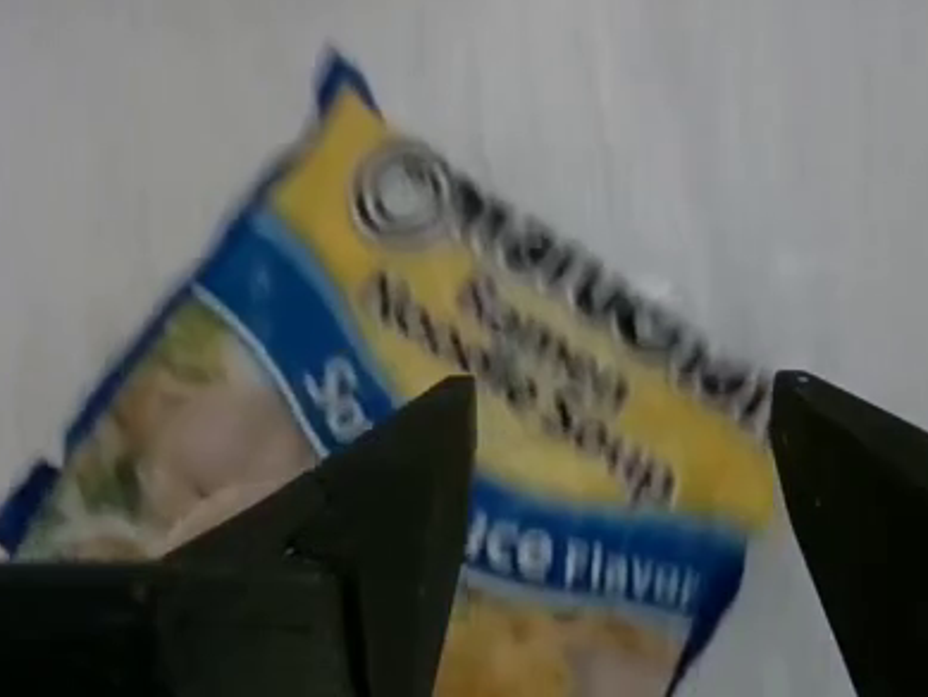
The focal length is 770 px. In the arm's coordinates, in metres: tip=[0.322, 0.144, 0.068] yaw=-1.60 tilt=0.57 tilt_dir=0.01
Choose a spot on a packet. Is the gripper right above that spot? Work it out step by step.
Packet: pixel (378, 282)
Going straight down, the gripper lands at: (610, 410)
Error right in the image: about -0.044 m
Error up in the image: about 0.024 m
Image right, in the arm's axes = (cos(yaw), sin(yaw)) = (cos(-1.60), sin(-1.60)) = (-0.029, -1.000)
Image up, in the arm's axes = (-sin(yaw), cos(yaw)) = (1.000, -0.029)
Move = error right * image right + error up * image up = -0.044 * (-0.029, -1.000) + 0.024 * (1.000, -0.029) = (0.025, 0.043) m
Goal = tip + move = (0.322, 0.144) + (0.025, 0.043) = (0.347, 0.187) m
Length of the move = sqrt(0.025^2 + 0.043^2) = 0.050 m
Lined up (within 0.02 m)? 0.050 >= 0.02, so no
